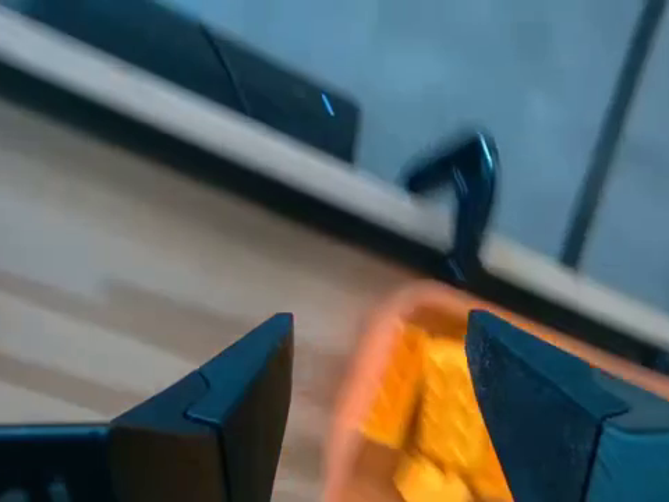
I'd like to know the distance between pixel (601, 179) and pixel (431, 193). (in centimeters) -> Best guess: 130.7 cm.
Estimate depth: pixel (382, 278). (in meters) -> Close to 0.294 m.
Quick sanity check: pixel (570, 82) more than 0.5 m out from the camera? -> yes
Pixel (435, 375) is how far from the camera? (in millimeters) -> Somewhere near 267 mm.
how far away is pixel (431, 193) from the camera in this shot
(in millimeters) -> Its depth is about 293 mm.
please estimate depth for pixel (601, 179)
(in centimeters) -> The depth is 135.0 cm.
